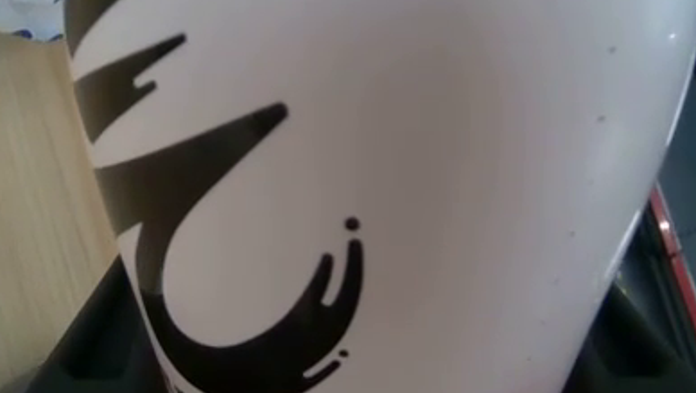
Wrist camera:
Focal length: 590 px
[request] The spot at pixel x=95, y=343 — depth? (in inches) Digits only.
[reply] 3.1
[request] Between the spot at pixel x=330, y=314 and the spot at pixel x=33, y=314, which is further from where the shot was taken?
[reply] spot at pixel x=33, y=314
[request] Estimate depth: the spot at pixel x=173, y=232. (in inches) Digits only.
[reply] 2.5
